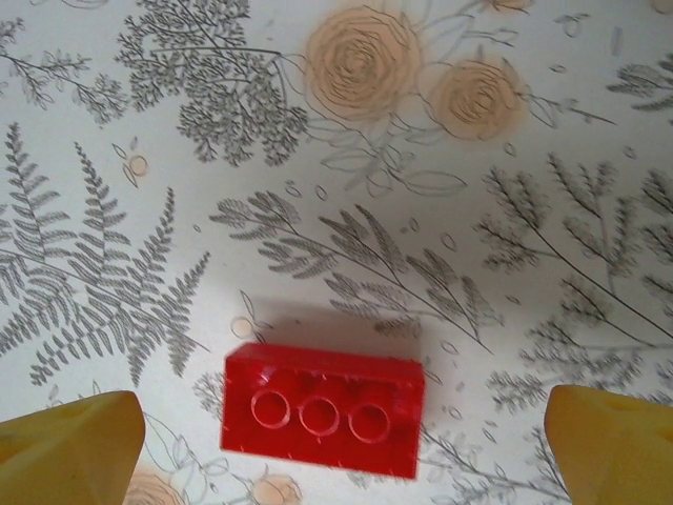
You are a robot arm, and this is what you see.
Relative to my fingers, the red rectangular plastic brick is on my left.
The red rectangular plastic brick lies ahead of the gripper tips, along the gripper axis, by 30mm.
